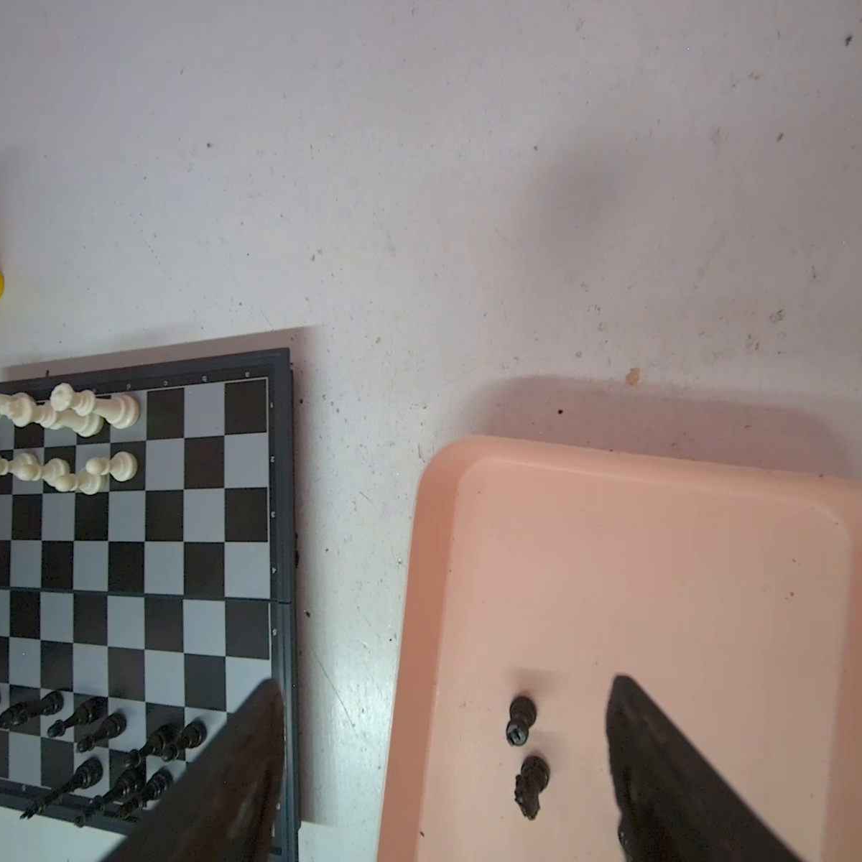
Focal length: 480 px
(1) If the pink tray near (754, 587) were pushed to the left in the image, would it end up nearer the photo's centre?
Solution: yes
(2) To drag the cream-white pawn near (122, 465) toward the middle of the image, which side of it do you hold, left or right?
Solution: right
